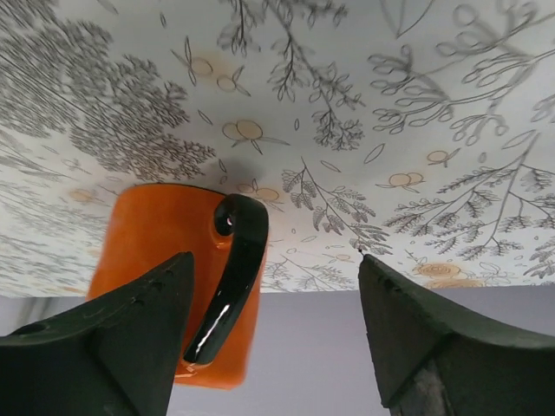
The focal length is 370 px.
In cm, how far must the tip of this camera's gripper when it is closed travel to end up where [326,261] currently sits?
11.3

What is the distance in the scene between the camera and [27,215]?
0.239m

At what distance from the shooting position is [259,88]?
11.8cm

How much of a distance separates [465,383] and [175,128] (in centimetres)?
12.1

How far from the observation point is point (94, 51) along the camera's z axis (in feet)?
0.364

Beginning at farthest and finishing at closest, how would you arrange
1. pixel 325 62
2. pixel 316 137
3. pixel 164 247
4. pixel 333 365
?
1. pixel 333 365
2. pixel 164 247
3. pixel 316 137
4. pixel 325 62

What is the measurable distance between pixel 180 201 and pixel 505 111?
13.4 cm

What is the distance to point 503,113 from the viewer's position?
11.5 centimetres

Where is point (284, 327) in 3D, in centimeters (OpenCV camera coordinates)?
(0.7, 11.6, 36.2)

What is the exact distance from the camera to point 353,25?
0.094 metres

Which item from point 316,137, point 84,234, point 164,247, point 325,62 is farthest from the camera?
point 84,234

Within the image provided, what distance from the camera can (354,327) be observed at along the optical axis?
337mm

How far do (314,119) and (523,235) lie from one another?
0.137 meters

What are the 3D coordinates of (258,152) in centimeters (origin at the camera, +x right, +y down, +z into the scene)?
(-0.7, -2.2, 14.9)

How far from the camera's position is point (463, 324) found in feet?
0.247

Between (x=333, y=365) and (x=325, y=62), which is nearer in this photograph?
(x=325, y=62)

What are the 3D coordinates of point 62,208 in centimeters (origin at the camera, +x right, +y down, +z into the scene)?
(-12.8, 0.0, 22.2)

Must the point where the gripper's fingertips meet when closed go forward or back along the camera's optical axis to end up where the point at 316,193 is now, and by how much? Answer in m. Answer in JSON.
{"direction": "forward", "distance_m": 0.025}

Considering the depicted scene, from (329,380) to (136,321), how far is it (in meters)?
0.287

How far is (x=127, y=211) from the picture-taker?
0.181m

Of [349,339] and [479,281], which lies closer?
[479,281]

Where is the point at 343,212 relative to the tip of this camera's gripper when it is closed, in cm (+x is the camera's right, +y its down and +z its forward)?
(3.4, -1.8, 3.9)

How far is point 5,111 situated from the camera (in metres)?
0.142

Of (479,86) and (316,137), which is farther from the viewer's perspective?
(316,137)

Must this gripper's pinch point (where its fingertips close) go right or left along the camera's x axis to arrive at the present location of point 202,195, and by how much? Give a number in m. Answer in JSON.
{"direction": "left", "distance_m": 0.035}

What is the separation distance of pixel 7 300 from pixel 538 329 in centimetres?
67.3

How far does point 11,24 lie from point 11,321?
60.9cm
